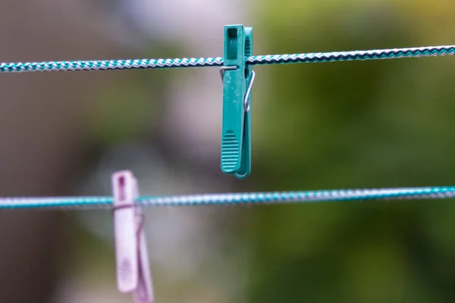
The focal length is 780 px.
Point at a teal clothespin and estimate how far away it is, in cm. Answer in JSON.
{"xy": [236, 101], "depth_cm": 37.2}
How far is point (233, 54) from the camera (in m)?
0.375
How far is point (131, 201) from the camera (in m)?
0.474
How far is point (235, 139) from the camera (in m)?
0.372
